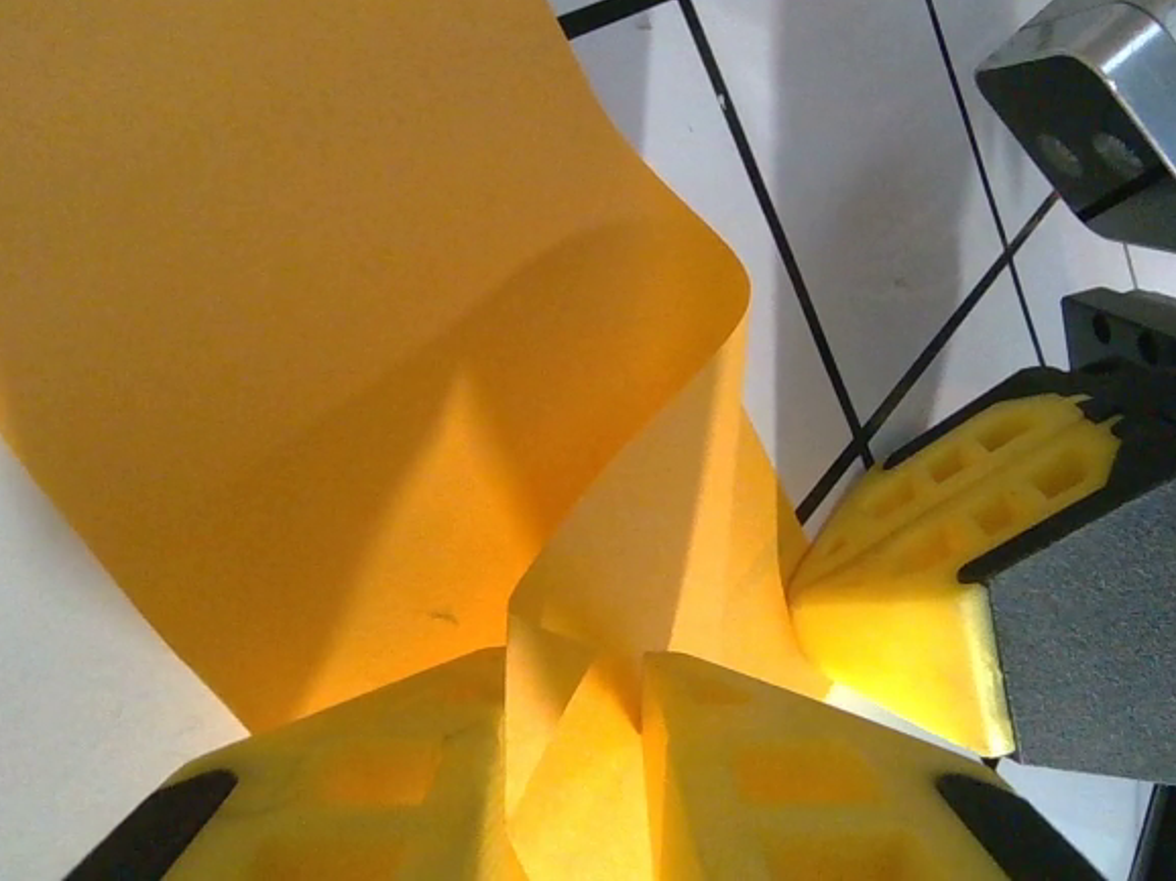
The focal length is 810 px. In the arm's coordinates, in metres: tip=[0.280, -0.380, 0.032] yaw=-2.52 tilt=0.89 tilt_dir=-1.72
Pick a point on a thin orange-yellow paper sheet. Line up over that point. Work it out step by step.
Thin orange-yellow paper sheet: pixel (310, 279)
Where the gripper would land: (473, 661)
Error right in the image ≈ -0.025 m
Error up in the image ≈ 0.049 m
Image right, in the arm's axes = (cos(yaw), sin(yaw)) = (cos(-2.52), sin(-2.52)) = (-0.813, -0.582)
Image up, in the arm's axes = (-sin(yaw), cos(yaw)) = (0.582, -0.813)
Move = error right × image right + error up × image up = -0.025 × (-0.813, -0.582) + 0.049 × (0.582, -0.813) = (0.049, -0.025) m
New position = tip + move = (0.280, -0.380) + (0.049, -0.025) = (0.329, -0.405) m
Distance to move = √(0.049² + (-0.025)²) = 0.055 m
Lined up to begin with (within 0.02 m)? 0.055 ≥ 0.02, so no
